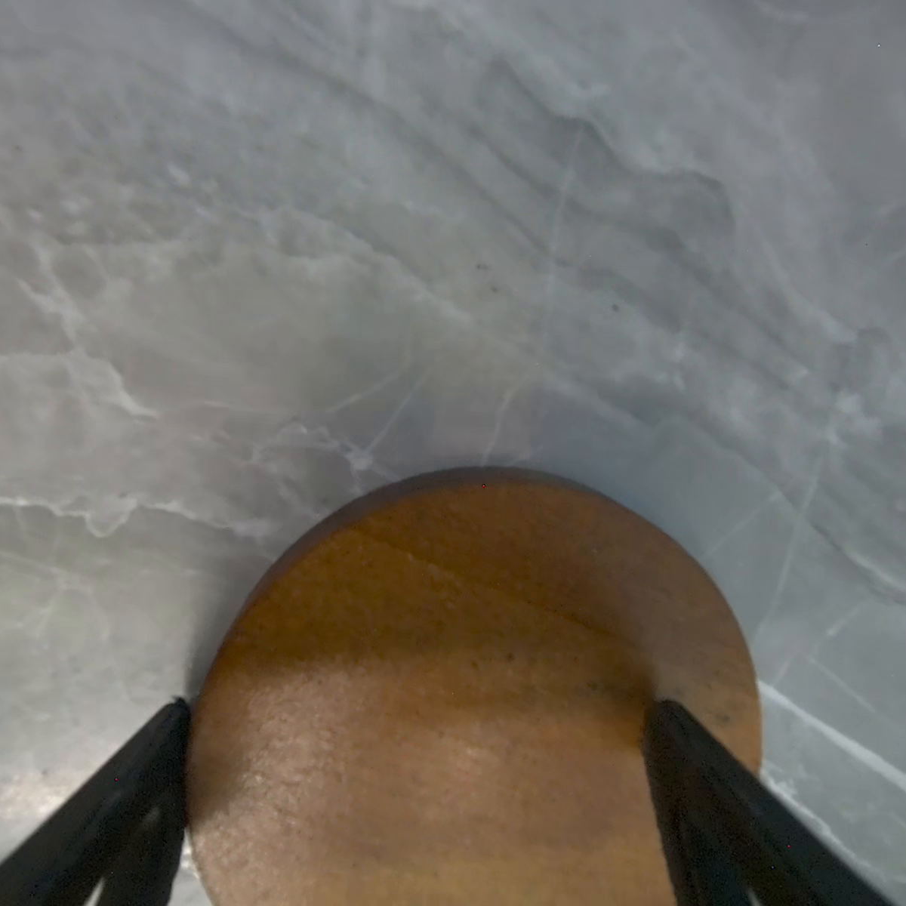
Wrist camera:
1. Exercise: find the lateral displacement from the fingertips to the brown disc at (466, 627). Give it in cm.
Around 0.8 centimetres right.
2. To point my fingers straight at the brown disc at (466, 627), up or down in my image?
It has to go up to point at the brown disc at (466, 627).
